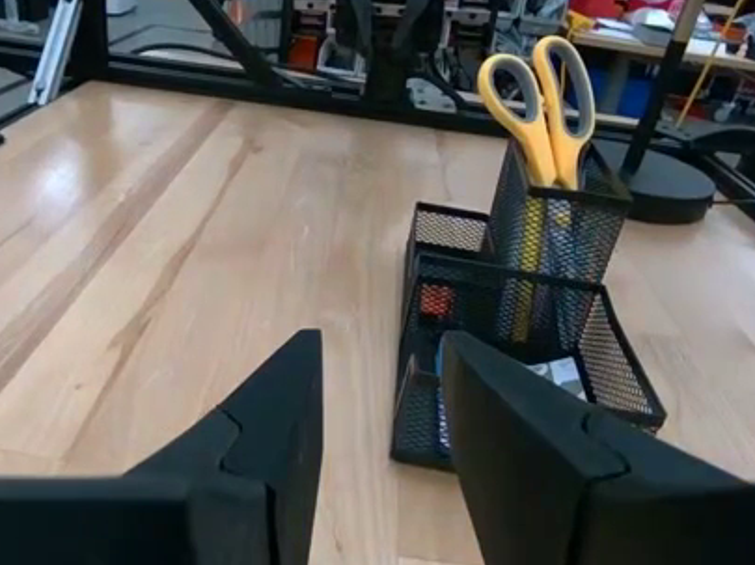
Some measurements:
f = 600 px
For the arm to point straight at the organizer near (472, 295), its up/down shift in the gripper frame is 8.6 centimeters down.
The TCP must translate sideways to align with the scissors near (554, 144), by 11.3 centimeters to the right.
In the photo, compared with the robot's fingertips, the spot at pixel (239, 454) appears lower.
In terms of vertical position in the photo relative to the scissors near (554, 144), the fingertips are further down.
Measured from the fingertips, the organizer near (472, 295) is 23.7 centimeters away.
